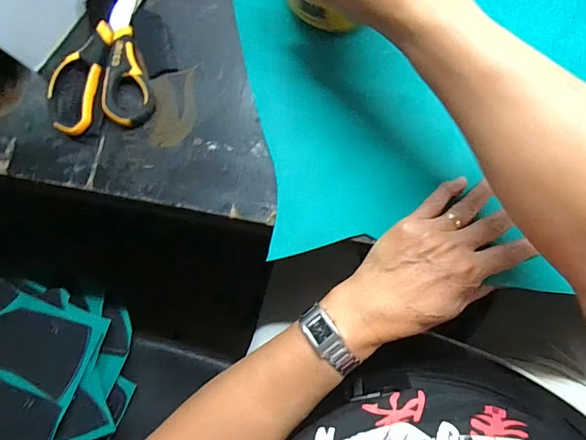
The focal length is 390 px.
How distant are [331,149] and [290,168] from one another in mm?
40

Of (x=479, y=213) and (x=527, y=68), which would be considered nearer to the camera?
(x=527, y=68)

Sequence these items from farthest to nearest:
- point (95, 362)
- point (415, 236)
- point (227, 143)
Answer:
1. point (95, 362)
2. point (227, 143)
3. point (415, 236)

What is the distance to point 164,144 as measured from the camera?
359 millimetres

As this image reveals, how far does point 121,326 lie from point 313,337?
35.3 centimetres

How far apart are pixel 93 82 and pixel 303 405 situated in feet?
1.075

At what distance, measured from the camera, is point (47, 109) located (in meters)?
0.367

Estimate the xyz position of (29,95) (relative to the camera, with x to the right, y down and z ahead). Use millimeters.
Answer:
(-239, -114, 370)

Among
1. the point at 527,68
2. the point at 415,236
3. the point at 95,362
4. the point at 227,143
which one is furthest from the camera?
the point at 95,362

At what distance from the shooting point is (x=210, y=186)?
0.347m

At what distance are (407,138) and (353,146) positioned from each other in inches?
1.83

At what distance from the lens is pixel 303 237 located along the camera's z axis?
1.078 ft

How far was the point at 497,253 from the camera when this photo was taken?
0.955 feet

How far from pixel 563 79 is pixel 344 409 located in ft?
0.863

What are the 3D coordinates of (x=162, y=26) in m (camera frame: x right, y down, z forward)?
(-0.120, -0.181, 0.372)

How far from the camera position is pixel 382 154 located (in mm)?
338

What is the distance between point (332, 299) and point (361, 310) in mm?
25

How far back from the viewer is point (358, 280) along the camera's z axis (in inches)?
12.12

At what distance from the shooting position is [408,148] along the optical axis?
1.091 feet

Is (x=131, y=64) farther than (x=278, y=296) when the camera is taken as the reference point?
No

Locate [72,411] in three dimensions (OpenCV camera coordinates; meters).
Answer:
(-0.286, 0.251, 0.527)

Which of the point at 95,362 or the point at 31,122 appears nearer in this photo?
the point at 31,122

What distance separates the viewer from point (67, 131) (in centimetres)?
35.1
